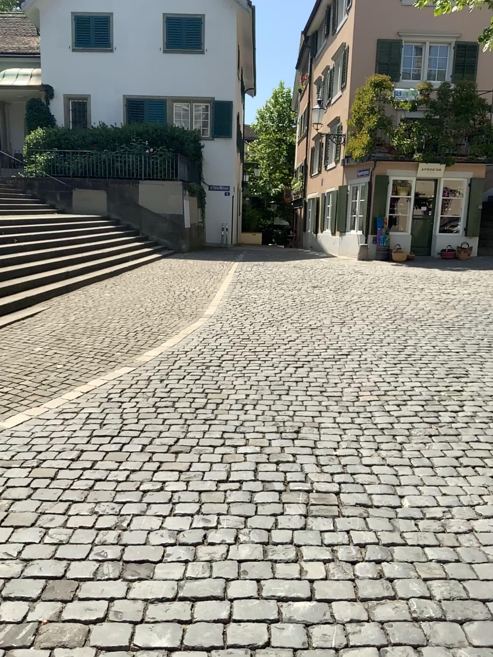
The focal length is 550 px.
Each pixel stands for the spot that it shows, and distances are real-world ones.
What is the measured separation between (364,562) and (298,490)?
2.29ft

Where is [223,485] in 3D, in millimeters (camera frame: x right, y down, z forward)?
(-141, 925, 3197)

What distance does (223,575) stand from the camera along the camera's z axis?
242 centimetres

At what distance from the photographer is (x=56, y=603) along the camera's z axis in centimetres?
224

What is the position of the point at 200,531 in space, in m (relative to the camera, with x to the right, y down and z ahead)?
(-0.24, 1.03, 2.76)

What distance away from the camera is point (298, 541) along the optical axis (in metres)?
2.66

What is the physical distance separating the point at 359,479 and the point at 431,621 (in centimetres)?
113

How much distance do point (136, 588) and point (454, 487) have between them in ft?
6.18

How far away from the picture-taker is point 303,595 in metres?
2.29

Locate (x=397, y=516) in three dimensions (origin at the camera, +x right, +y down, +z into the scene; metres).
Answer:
(0.80, 1.00, 2.89)

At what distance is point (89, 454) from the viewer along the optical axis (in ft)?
11.6

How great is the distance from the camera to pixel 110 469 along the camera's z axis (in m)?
3.35

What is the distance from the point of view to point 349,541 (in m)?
2.67

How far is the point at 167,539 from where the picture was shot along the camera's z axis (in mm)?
2686

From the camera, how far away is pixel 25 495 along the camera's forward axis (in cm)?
310
